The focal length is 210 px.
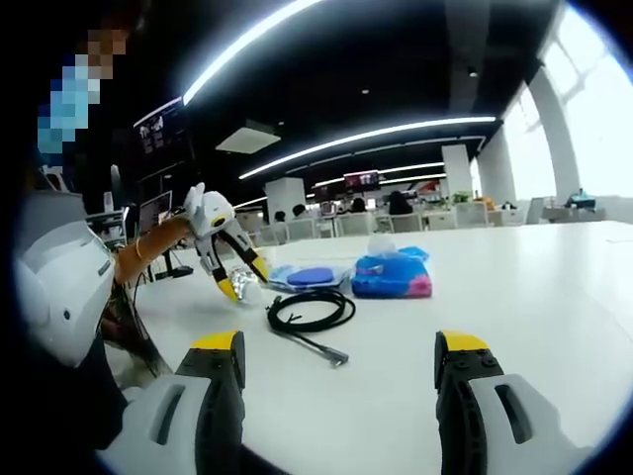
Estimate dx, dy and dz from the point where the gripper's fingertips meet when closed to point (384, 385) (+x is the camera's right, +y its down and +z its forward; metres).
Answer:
(0.034, 0.070, 0.019)

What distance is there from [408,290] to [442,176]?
17.877ft

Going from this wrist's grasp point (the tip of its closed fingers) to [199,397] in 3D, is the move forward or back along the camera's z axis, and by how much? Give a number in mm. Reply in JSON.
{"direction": "back", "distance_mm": 81}

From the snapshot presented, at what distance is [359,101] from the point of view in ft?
9.736

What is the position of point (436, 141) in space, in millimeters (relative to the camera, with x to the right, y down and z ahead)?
(2589, -2467, 4322)

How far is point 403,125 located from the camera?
12.099ft

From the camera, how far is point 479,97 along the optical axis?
2.334 meters

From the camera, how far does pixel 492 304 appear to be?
0.760 ft

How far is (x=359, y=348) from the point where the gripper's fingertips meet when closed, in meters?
0.106

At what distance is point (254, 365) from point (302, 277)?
0.936 feet

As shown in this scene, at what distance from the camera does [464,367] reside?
6.2 cm

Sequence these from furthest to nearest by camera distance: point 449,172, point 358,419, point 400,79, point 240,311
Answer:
point 449,172 > point 400,79 > point 240,311 > point 358,419

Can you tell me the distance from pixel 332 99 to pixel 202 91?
2.060m

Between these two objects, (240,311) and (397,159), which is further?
(397,159)

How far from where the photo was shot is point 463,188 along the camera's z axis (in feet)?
14.221

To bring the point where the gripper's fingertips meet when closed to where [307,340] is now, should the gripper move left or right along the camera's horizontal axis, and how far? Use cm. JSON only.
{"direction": "left", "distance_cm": 4.0}

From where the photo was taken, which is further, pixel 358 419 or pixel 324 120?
pixel 324 120

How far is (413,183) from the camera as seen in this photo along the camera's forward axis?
16.215ft

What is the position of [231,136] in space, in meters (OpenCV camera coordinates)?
(-1.783, -1.861, 3.099)

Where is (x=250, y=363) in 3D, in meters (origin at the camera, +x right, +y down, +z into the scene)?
(-0.091, 0.137, 0.192)

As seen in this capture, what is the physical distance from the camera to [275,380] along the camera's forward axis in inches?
6.51

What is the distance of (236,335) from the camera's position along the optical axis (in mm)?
99

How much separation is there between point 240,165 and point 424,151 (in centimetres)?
476.4

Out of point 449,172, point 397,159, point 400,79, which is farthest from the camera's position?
point 397,159

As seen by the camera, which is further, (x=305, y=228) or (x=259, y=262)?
(x=305, y=228)

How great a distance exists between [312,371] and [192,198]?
0.984 feet

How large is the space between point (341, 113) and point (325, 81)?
99.1cm
